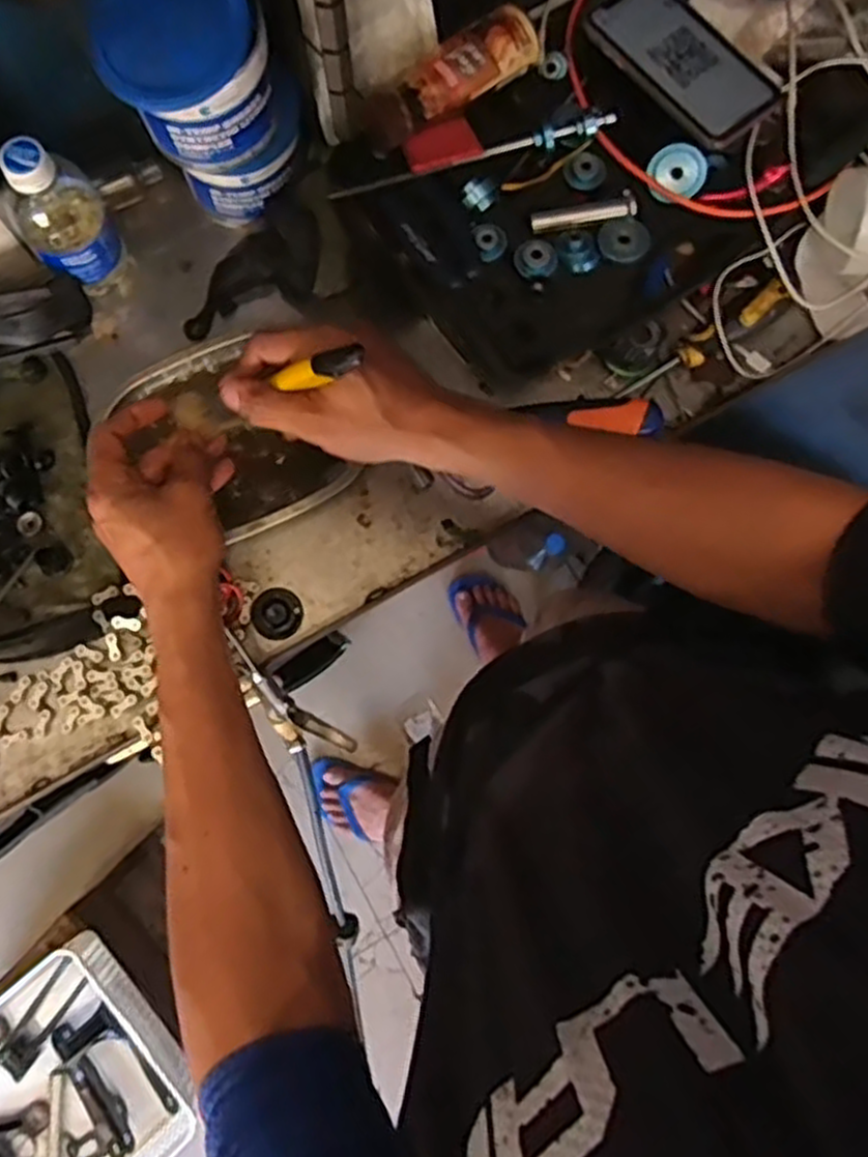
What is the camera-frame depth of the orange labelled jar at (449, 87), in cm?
59.9
